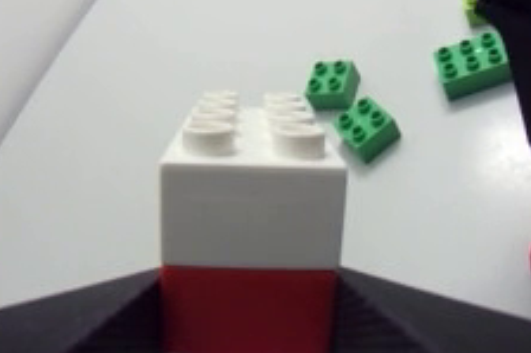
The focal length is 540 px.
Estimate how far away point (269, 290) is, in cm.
9.9
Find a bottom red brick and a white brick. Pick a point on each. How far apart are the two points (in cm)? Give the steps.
Bottom red brick: pixel (238, 313), depth ≈ 10.0 cm
White brick: pixel (254, 171), depth ≈ 9.6 cm
Offset in the image plane ≈ 2.8 cm
Depth offset = 10.0 - 9.6 = 0.4 cm
Total distance = √(offset in the image plane² + depth offset²) = √(2.8² + 0.4²) = 2.8 cm
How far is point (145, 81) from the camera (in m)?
0.549
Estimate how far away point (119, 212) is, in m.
0.446
